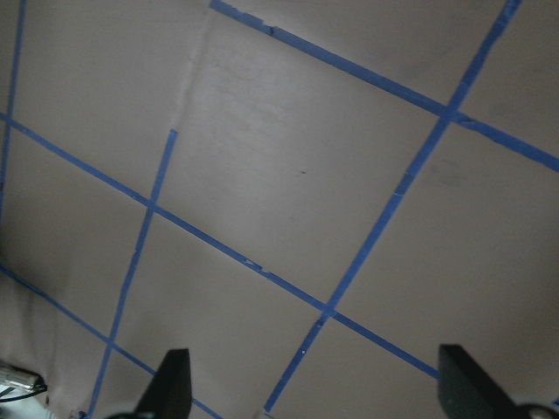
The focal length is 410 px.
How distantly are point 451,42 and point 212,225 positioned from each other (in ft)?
1.00

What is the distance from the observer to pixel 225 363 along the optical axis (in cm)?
53.2

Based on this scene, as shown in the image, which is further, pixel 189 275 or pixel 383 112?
pixel 189 275

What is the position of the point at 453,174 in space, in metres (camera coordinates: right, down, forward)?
(0.155, -0.032, 0.365)

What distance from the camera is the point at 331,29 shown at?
0.36 meters

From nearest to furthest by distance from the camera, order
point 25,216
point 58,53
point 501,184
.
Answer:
point 501,184, point 58,53, point 25,216

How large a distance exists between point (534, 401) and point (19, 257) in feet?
2.28

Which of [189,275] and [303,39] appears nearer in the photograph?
[303,39]

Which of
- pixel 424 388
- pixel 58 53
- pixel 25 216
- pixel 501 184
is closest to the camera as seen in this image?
pixel 501 184

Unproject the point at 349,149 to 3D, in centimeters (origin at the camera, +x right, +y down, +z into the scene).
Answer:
(6.6, -5.8, 39.1)

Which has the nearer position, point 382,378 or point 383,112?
point 383,112

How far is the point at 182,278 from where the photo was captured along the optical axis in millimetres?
513

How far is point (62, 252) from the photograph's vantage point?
1.898 ft

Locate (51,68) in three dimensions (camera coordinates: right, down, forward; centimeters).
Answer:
(-27.7, -17.0, 48.8)

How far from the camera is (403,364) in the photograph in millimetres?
441

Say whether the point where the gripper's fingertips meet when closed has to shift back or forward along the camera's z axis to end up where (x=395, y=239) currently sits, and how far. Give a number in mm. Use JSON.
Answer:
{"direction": "forward", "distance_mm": 242}

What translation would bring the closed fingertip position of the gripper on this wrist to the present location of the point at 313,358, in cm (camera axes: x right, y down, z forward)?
(2.6, 11.8, 32.0)

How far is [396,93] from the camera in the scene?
36.2 centimetres

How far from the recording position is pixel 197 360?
54.8 centimetres

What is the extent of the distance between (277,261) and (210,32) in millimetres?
250

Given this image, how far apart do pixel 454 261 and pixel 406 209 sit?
6.7 centimetres

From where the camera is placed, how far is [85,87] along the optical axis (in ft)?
1.57

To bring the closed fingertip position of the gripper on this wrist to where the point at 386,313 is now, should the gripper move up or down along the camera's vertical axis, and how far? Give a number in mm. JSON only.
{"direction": "down", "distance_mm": 53}

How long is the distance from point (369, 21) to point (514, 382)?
14.76 inches

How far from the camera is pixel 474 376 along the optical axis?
0.393 feet

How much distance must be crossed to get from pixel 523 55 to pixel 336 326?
316mm

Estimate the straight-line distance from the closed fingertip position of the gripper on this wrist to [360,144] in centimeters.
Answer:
26.4
